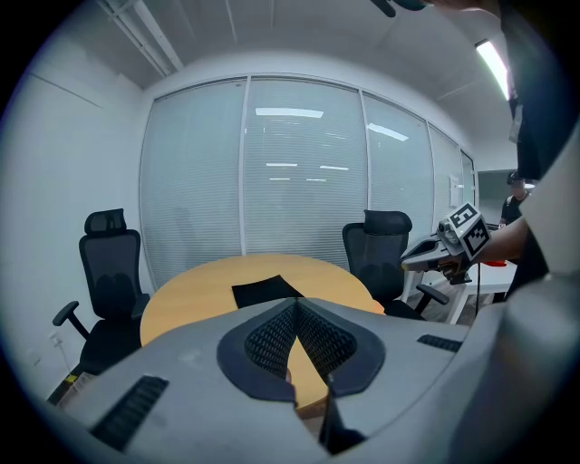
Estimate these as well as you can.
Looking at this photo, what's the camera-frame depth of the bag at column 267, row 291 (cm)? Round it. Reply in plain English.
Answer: Along the camera's viewing axis, the bag at column 267, row 291 is 54 cm out.
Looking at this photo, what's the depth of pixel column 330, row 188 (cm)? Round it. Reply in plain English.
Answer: Along the camera's viewing axis, pixel column 330, row 188 is 103 cm out.
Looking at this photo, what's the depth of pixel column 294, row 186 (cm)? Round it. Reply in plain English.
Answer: Along the camera's viewing axis, pixel column 294, row 186 is 100 cm out.
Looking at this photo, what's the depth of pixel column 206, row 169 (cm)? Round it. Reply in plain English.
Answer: Along the camera's viewing axis, pixel column 206, row 169 is 91 cm out.
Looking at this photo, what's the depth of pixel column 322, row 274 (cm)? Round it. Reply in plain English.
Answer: Along the camera's viewing axis, pixel column 322, row 274 is 70 cm out.
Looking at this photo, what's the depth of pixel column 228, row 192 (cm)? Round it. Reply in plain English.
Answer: Along the camera's viewing axis, pixel column 228, row 192 is 96 cm out.
